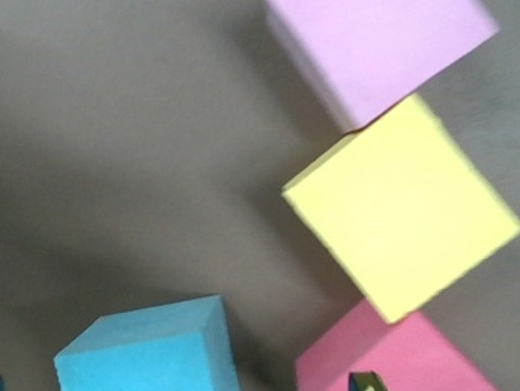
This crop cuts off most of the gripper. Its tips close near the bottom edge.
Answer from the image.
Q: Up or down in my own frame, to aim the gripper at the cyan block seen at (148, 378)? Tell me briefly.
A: The gripper should go down.
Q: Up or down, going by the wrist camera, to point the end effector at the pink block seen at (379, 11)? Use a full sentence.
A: In this camera frame, the fingers aim at the pink block seen at (379, 11) once they move up.
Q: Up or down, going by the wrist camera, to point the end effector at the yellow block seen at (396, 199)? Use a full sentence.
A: In this camera frame, the fingers aim at the yellow block seen at (396, 199) once they move up.
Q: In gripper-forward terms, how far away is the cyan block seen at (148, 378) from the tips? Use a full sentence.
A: The remaining forward travel before the fingers are even with the cyan block seen at (148, 378) is 54 millimetres.
